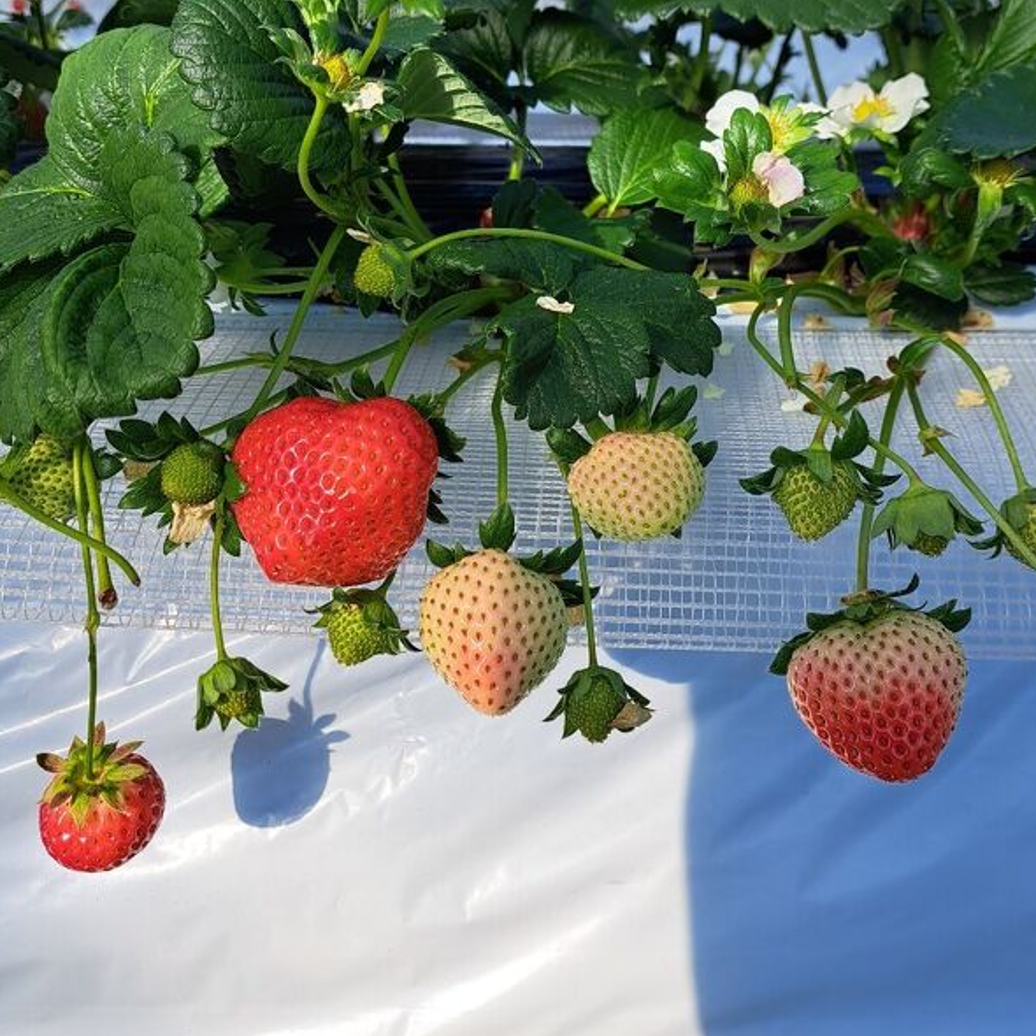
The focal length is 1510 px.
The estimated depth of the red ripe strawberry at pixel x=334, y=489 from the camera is 12.7 inches.
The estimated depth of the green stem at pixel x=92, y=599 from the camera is 13.9 inches.
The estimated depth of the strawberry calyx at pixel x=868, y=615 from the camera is 13.5 inches.
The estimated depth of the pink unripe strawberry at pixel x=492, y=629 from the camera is 13.1 inches.
